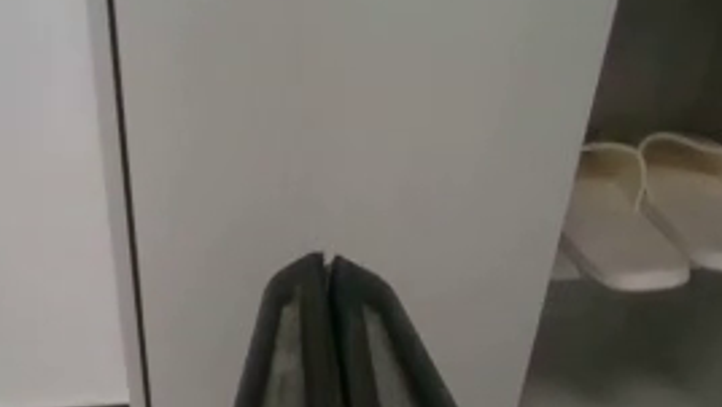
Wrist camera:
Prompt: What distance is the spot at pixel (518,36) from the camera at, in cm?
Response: 43.7 centimetres.

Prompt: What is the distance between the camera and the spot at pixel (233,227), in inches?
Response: 17.4 inches.

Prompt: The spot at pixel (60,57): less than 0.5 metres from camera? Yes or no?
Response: No.

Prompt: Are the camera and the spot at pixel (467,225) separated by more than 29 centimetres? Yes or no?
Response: Yes.

